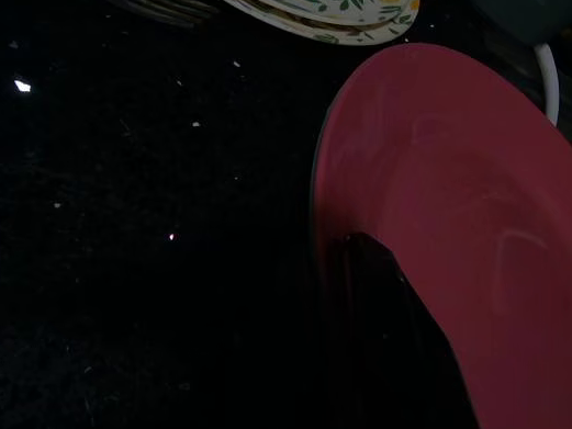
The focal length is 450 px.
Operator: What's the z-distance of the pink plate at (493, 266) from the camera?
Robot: Roughly 6.7 in.
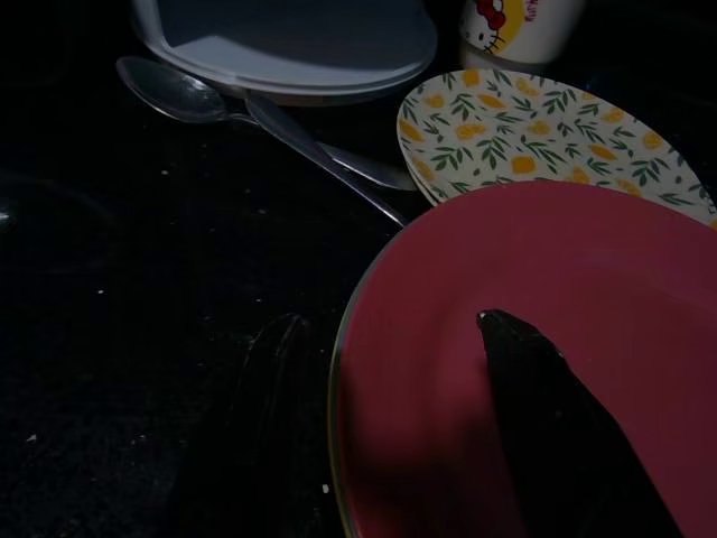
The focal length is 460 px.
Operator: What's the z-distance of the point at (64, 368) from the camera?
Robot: Roughly 6.2 in.
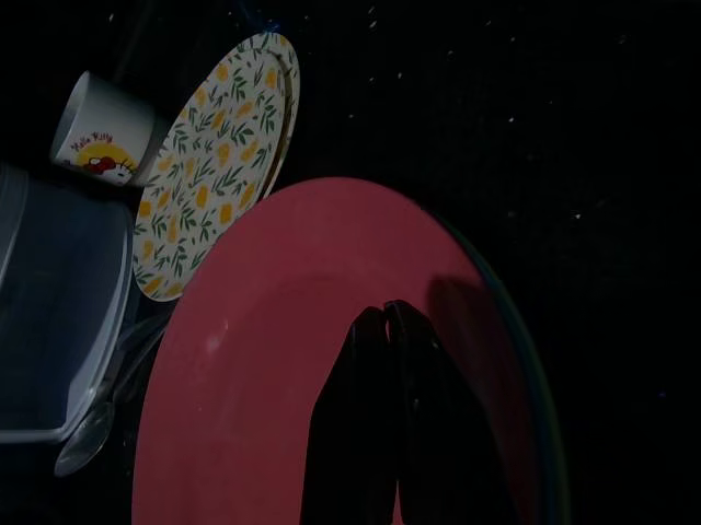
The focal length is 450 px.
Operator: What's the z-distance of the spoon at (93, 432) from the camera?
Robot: Roughly 13.6 in.
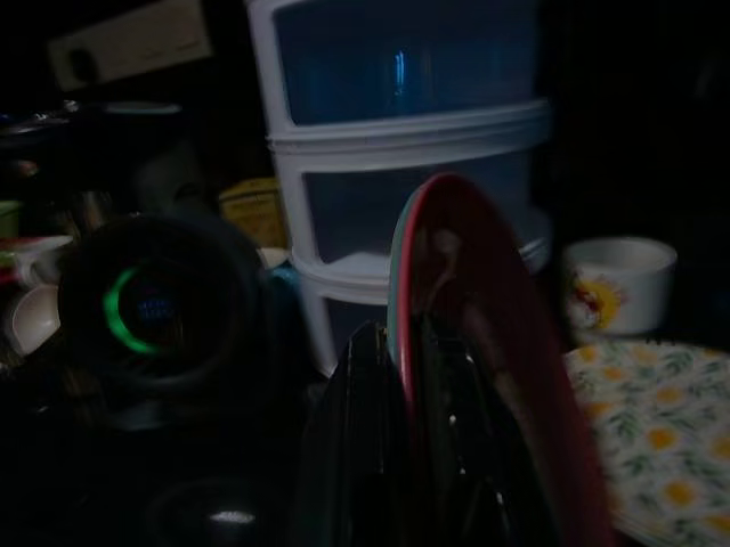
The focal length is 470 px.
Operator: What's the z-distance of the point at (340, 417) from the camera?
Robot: Roughly 2.8 in.
